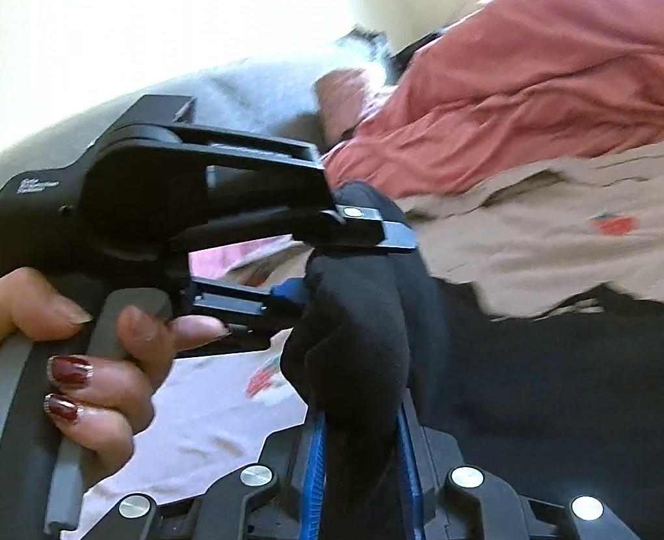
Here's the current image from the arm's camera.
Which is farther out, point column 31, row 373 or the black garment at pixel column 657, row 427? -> The black garment at pixel column 657, row 427 is farther.
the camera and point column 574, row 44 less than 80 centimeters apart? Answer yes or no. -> yes
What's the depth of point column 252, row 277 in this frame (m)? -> It's roughly 0.711 meters from the lens.
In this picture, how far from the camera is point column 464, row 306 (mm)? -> Looks like 343 millimeters.
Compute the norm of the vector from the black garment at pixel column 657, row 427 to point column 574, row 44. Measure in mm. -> Just about 537 millimeters.
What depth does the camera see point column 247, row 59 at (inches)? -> Close to 51.4 inches.
